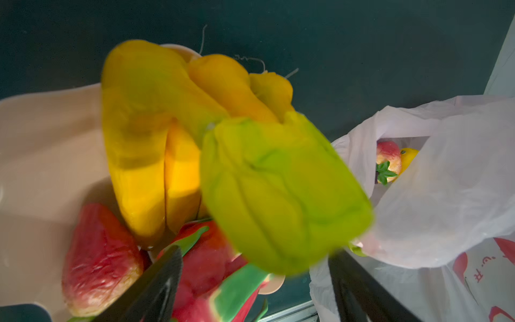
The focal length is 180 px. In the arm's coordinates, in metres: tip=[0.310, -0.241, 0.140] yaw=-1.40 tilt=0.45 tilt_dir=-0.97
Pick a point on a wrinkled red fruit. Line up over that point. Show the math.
Wrinkled red fruit: at (102, 269)
Spot straight below the gripper: (211, 173)
Gap right in the picture ≈ -0.088 m
Gap up in the picture ≈ -0.028 m
Picture right, in the arm's axes = (cos(yaw), sin(yaw)) = (cos(-1.40), sin(-1.40)) = (0.170, -0.985)
Picture up, in the arm's axes = (-sin(yaw), cos(yaw)) = (0.985, 0.170)
Move = gap right * picture right + gap up * picture up = -0.088 * (0.170, -0.985) + (-0.028) * (0.985, 0.170) = (-0.043, 0.082) m
New position = tip + move = (0.310, -0.241) + (-0.043, 0.082) = (0.267, -0.159) m
Distance to move = sqrt((-0.043)^2 + 0.082^2) = 0.093 m
Lined up already (within 0.02 m)? 0.093 >= 0.02, so no
